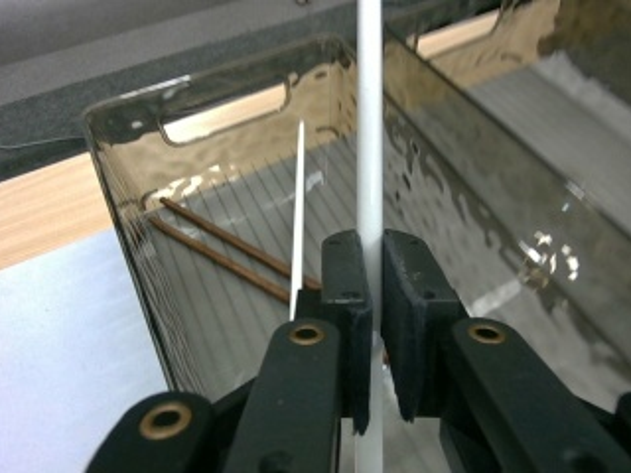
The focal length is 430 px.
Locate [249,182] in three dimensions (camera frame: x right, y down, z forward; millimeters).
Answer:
(-45, -37, 298)

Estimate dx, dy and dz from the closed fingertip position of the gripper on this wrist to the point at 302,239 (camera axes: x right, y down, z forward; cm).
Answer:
(-2.2, -0.6, 14.5)

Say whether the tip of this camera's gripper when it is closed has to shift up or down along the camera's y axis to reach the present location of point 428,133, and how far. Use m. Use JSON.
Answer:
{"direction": "up", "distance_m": 0.075}

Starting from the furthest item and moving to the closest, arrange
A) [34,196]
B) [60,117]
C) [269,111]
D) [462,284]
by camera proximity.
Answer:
1. [60,117]
2. [34,196]
3. [269,111]
4. [462,284]

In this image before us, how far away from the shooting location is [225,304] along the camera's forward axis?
0.815 feet

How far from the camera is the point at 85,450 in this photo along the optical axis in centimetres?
21.1

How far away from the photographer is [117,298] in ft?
0.832

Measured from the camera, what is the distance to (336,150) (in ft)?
1.012

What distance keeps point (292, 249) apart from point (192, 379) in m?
0.095

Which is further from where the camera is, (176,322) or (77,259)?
(77,259)

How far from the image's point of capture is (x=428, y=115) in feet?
0.877

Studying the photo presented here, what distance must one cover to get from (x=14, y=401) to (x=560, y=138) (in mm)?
384

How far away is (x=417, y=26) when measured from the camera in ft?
0.932

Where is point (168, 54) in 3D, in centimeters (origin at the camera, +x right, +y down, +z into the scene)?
(-48.3, -60.2, 142.9)

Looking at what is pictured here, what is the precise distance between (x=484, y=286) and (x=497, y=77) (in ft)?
0.716

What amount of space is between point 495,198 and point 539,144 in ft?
0.328

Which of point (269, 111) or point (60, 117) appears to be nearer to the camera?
point (269, 111)

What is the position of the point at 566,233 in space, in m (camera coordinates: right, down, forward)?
(0.127, -0.001, 0.209)

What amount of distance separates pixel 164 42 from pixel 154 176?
138.7cm

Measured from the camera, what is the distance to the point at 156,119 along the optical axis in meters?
0.253

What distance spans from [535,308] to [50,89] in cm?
155.2

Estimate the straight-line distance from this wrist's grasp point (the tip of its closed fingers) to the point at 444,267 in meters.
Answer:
0.148

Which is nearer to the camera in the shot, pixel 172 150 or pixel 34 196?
pixel 172 150

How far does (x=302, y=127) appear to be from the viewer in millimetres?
303

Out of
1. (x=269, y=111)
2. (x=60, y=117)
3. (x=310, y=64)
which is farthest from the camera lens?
(x=60, y=117)

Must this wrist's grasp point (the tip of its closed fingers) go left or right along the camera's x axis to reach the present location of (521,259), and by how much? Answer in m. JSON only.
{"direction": "right", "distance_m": 0.076}

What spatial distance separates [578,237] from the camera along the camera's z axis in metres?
0.203
